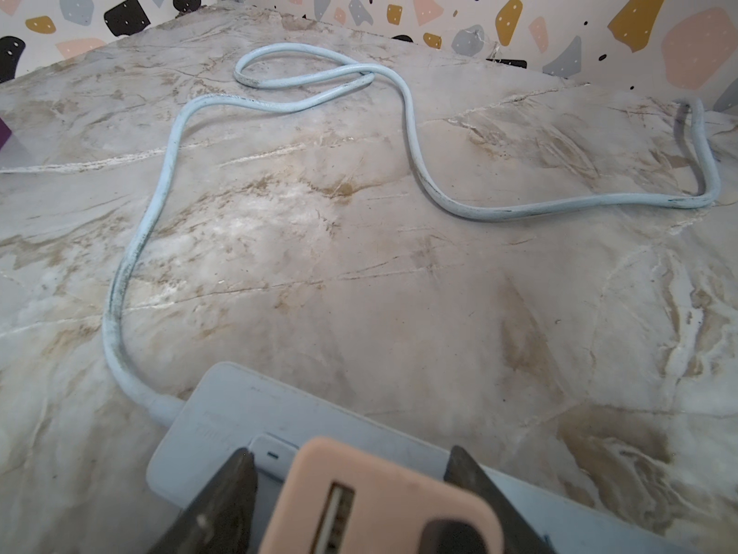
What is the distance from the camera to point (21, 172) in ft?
0.70

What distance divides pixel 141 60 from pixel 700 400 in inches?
20.49

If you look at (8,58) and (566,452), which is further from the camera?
(8,58)

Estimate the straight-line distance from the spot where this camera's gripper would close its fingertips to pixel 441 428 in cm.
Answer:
5.3

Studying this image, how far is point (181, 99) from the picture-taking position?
11.34 inches

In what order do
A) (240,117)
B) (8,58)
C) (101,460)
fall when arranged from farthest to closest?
(8,58) > (240,117) > (101,460)

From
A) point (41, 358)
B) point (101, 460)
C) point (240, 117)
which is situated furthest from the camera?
point (240, 117)

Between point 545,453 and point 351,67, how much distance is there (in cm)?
34.7

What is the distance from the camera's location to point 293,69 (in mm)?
333

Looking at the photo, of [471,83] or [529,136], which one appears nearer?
[529,136]

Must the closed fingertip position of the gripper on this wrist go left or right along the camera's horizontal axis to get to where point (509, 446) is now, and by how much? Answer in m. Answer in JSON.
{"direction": "right", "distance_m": 0.063}

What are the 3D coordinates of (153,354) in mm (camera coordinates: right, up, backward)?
(-103, -35, -141)

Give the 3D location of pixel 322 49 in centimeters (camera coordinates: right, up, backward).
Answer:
(-5.3, 23.6, -35.1)

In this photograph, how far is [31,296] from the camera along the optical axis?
0.16 metres

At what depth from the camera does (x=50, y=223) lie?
7.37 inches

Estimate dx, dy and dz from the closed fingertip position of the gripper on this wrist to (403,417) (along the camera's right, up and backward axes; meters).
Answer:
(0.020, -0.003, -0.040)

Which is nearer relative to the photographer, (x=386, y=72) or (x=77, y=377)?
(x=77, y=377)

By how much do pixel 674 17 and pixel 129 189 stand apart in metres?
0.51

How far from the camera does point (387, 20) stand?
43.5 centimetres

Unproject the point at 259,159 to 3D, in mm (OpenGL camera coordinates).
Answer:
(-84, 84, -236)

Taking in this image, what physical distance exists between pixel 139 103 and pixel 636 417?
414mm

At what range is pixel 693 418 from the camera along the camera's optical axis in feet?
0.47

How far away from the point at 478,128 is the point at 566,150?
72mm

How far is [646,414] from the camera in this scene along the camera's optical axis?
0.14 meters

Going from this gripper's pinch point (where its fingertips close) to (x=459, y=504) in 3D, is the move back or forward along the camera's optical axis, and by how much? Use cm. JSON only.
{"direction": "back", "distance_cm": 3.3}

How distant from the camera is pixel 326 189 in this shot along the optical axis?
0.720 feet
